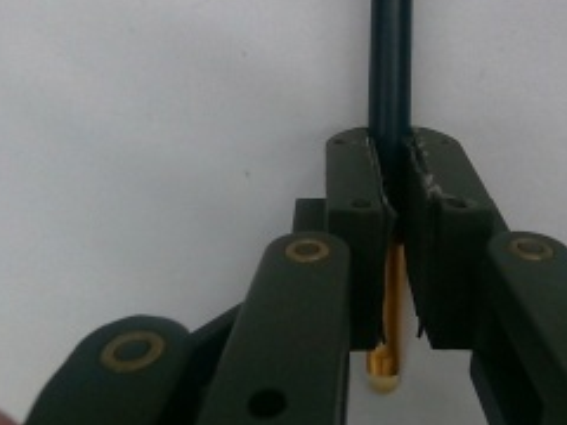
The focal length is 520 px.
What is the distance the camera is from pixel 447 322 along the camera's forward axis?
0.08 m

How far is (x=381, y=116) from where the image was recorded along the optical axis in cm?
9.0

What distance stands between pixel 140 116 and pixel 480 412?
98mm

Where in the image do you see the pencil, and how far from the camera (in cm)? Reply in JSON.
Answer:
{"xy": [390, 38], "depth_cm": 8.9}

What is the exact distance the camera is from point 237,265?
114 mm

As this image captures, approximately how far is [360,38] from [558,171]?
1.90 inches

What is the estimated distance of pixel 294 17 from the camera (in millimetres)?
101

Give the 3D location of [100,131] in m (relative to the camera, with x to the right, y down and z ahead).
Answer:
(-0.038, -0.017, 0.114)

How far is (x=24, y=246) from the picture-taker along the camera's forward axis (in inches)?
4.83

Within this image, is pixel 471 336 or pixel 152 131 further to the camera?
pixel 152 131

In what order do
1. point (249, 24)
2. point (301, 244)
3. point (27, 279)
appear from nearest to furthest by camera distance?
point (301, 244) < point (249, 24) < point (27, 279)

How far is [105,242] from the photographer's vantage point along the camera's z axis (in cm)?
11.9

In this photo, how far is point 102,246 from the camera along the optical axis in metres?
0.12

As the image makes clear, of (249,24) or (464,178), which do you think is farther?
(249,24)

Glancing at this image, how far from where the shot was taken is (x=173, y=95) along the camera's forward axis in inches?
4.29

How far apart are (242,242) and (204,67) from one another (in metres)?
0.04

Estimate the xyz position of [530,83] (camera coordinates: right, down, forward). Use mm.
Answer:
(49, -26, 95)

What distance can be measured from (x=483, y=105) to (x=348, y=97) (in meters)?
0.03
